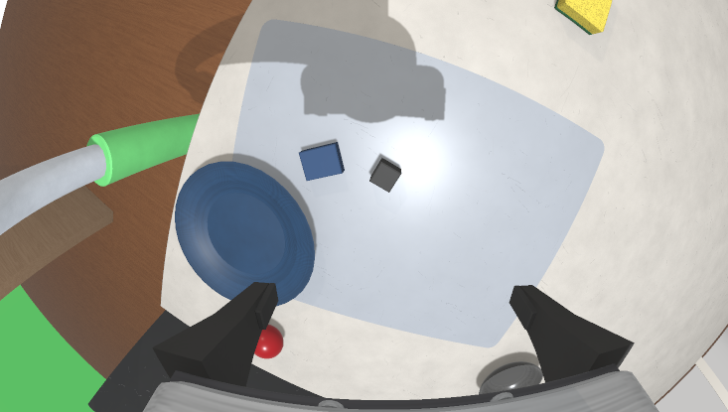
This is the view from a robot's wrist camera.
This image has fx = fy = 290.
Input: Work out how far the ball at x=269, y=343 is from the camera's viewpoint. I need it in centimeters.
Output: Close to 38 cm.
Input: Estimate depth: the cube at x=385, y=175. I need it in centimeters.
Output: It's about 30 cm away.
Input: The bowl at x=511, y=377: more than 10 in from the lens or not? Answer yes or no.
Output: yes
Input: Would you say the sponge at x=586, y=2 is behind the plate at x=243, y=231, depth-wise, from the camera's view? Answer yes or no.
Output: no
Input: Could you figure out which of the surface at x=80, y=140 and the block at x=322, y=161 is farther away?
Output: It would be the surface at x=80, y=140.
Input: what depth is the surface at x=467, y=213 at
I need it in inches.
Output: Somewhere near 13 in.
